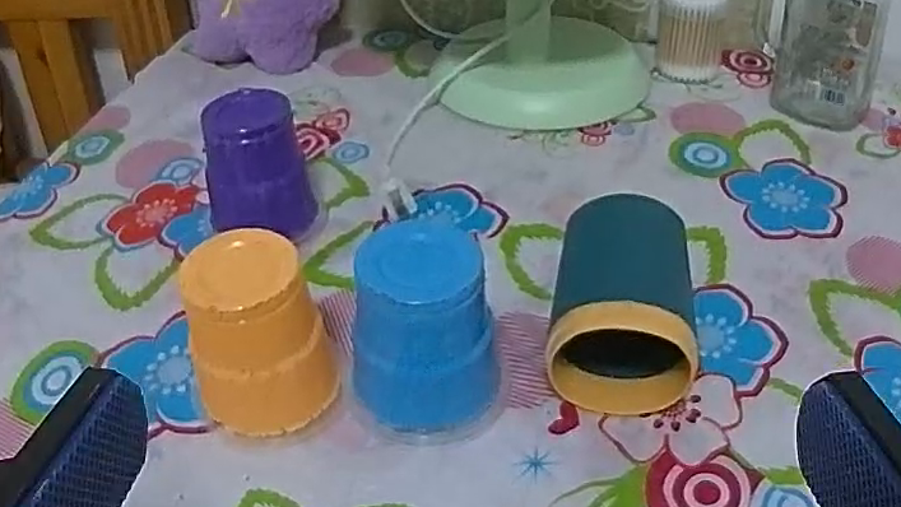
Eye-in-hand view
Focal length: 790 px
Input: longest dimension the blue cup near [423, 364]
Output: 0.096 m
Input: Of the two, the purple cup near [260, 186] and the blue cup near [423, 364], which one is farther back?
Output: the purple cup
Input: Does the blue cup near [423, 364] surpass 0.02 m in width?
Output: yes
